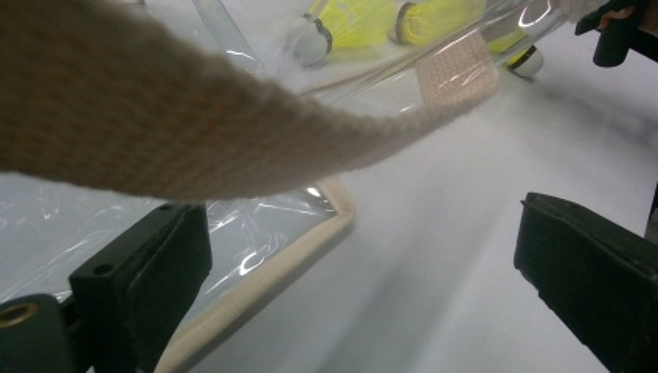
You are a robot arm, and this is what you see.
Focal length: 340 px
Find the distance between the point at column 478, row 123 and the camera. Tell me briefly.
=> About 26.3 cm.
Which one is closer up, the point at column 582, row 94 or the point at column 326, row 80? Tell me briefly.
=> The point at column 326, row 80 is closer to the camera.
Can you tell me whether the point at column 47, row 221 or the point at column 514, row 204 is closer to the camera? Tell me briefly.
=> The point at column 47, row 221 is in front.
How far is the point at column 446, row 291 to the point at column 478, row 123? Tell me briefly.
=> Somewhere around 15.3 cm.
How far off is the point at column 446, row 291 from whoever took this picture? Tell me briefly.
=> That's 16.5 cm.
